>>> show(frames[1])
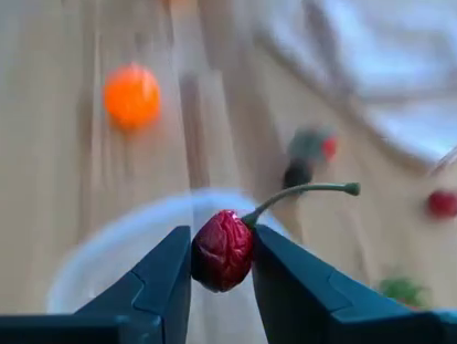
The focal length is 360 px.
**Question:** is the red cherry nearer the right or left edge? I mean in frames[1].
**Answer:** Right.

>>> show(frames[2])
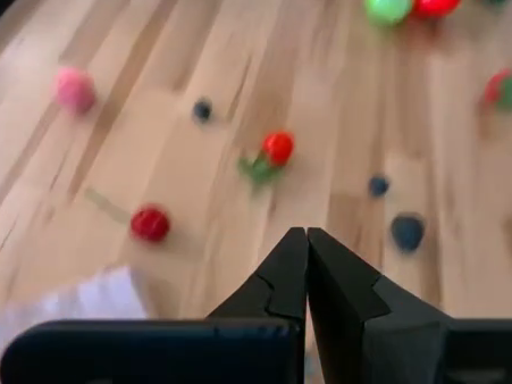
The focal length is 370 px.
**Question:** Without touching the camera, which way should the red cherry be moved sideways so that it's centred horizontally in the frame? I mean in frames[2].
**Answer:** Right.

